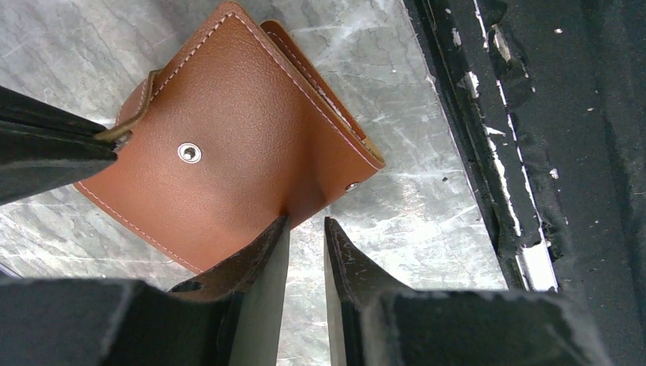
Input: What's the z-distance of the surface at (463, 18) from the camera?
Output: The distance from the camera to the surface at (463, 18) is 11.7 cm.
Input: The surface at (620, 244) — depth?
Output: From the lens, the surface at (620, 244) is about 14.5 cm away.
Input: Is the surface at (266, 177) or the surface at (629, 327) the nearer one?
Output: Looking at the surface at (266, 177) and the surface at (629, 327), what sits nearer the lens is the surface at (266, 177).
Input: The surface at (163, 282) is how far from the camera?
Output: From the viewpoint of this photo, the surface at (163, 282) is 19.2 cm away.
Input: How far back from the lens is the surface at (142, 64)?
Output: In this image, the depth of the surface at (142, 64) is roughly 13.9 cm.
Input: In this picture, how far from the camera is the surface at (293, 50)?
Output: In this image, the depth of the surface at (293, 50) is roughly 12.6 cm.
